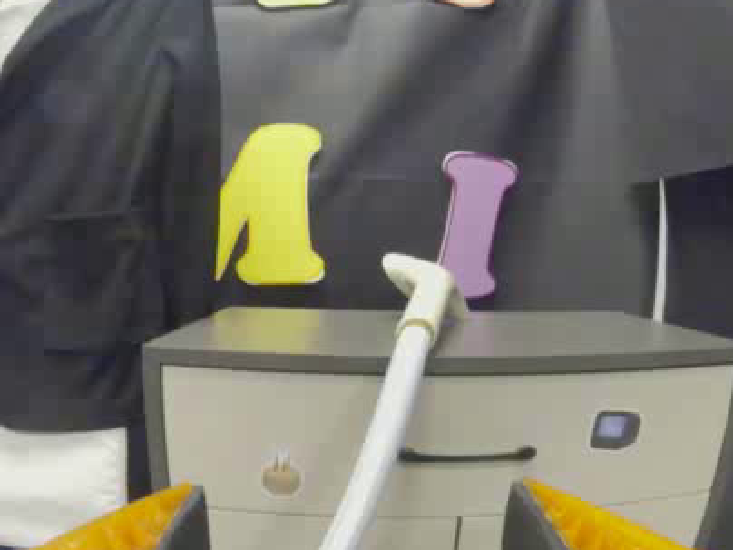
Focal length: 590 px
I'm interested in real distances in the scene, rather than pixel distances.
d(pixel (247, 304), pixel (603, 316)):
24 inches
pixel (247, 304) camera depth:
41 inches
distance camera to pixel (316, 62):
41 inches
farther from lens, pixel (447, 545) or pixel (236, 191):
pixel (236, 191)
